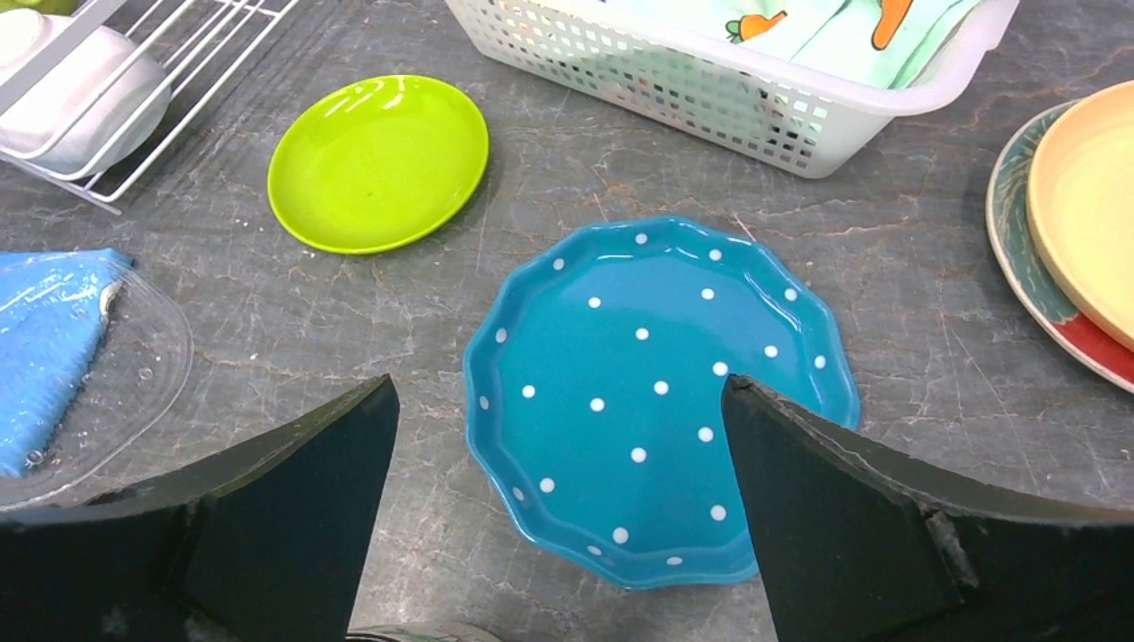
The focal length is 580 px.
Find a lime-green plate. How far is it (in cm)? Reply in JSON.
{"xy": [380, 159], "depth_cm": 39.9}
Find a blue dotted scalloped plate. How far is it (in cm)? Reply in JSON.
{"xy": [659, 304], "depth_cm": 32.7}
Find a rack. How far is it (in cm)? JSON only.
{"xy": [198, 34], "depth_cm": 48.6}
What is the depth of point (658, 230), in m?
0.335
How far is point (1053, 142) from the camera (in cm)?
32.2
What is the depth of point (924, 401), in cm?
30.0
